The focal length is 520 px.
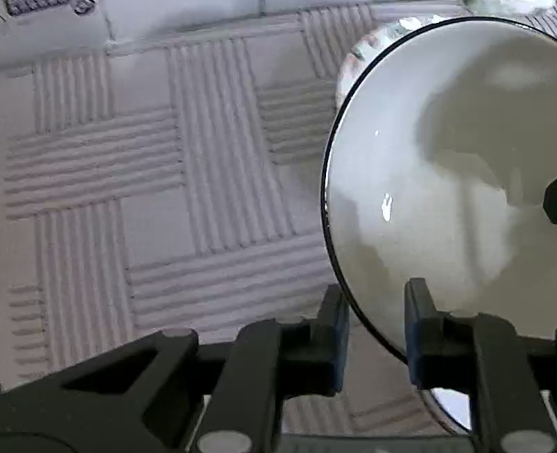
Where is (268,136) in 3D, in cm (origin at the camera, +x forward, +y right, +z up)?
(41.8, -0.8, 7.2)

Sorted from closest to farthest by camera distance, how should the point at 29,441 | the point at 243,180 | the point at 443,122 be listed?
the point at 29,441 < the point at 443,122 < the point at 243,180

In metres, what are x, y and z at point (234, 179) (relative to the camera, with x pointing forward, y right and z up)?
(0.403, -0.034, 0.036)

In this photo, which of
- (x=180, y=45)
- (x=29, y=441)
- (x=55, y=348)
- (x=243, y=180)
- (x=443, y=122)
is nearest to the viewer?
(x=29, y=441)

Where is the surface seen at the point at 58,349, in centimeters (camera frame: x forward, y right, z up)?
(34.7, -16.1, -9.0)

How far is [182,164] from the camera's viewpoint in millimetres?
406

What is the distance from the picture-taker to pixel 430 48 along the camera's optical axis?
14.8 cm

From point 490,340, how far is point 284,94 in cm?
37.5

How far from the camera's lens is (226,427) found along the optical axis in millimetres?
69

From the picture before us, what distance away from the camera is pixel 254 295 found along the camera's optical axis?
14.43 inches

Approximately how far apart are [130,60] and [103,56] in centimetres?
2.8

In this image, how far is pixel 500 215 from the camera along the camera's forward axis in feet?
0.531

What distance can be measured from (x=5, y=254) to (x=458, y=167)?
0.351m

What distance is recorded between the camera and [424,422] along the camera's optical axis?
0.328m

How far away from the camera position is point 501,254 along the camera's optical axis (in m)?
0.161

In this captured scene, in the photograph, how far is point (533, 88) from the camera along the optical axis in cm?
14.7

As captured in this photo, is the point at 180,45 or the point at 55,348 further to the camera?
the point at 180,45

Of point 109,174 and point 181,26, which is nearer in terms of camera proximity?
point 109,174

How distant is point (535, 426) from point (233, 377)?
4.6cm

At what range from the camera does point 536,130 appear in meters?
0.153

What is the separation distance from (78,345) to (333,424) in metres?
0.185

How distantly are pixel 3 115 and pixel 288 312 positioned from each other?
1.008 feet
